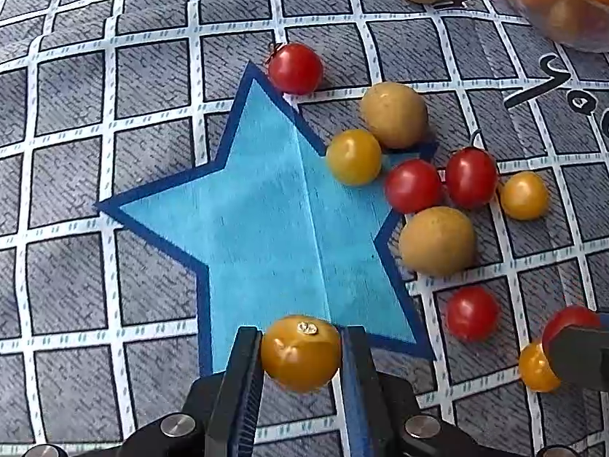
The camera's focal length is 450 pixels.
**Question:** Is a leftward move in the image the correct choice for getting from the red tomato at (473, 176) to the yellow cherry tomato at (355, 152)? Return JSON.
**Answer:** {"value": "yes"}

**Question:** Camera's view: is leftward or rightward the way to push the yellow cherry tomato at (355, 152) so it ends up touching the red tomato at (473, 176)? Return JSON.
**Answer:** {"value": "rightward"}

